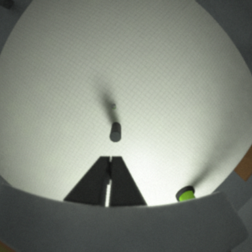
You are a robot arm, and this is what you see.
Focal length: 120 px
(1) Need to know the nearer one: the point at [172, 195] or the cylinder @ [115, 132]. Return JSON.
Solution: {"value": "cylinder @ [115, 132]"}
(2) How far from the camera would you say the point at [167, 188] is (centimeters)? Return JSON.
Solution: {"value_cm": 42.5}
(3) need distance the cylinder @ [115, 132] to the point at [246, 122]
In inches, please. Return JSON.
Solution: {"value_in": 21.5}
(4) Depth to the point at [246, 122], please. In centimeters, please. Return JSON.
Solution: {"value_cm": 35.8}
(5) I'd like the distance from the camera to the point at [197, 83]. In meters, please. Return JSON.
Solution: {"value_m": 0.307}
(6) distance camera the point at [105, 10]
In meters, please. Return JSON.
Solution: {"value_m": 0.232}
